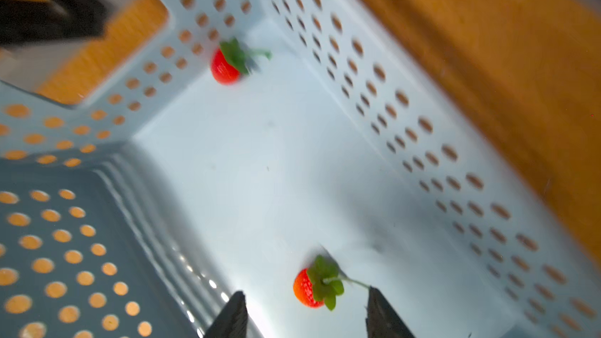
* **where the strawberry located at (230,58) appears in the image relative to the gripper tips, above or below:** Above.
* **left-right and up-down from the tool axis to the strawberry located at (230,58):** Left by 5 cm, up by 8 cm.
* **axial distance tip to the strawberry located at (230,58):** 14 cm.
